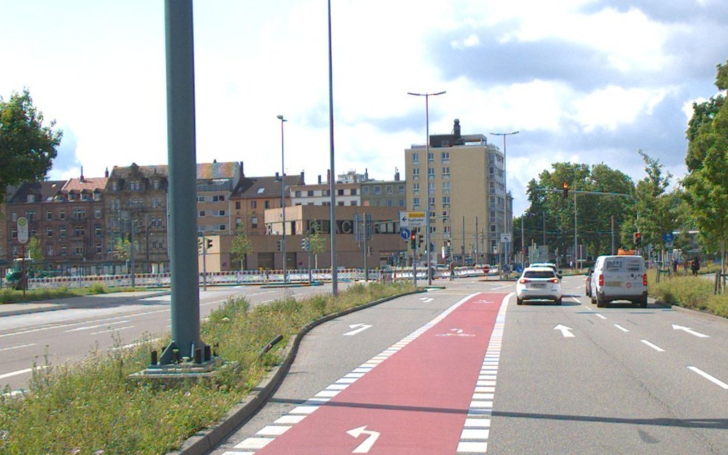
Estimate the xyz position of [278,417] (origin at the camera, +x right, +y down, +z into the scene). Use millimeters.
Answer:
(-850, 1811, 10401)

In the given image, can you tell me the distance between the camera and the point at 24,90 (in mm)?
53215

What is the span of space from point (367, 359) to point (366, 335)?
239 inches

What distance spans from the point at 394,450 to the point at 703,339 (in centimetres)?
1412

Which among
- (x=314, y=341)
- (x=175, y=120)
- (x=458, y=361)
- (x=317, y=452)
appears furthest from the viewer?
(x=314, y=341)

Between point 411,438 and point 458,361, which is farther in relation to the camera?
point 458,361

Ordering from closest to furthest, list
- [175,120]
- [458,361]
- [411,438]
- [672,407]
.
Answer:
[411,438] → [672,407] → [175,120] → [458,361]

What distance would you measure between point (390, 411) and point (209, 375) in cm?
226

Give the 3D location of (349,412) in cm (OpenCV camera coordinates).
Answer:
(-15, 183, 1074)

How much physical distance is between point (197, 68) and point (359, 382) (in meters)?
4.26

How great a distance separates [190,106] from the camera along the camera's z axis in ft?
40.8

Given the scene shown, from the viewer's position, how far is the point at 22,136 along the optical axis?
5274 centimetres

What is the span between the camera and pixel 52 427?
27.4 ft

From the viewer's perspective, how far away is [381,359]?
16956mm

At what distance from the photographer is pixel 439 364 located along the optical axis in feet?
52.1

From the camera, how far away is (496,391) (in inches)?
493

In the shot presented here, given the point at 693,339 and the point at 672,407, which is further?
the point at 693,339

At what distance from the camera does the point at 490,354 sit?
17680 millimetres

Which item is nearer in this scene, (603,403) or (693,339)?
(603,403)

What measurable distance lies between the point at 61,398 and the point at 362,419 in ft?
9.58

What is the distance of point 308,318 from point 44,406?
17745 mm

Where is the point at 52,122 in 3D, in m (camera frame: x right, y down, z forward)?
(-15.76, -5.04, 54.76)

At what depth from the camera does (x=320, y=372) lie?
1479 centimetres
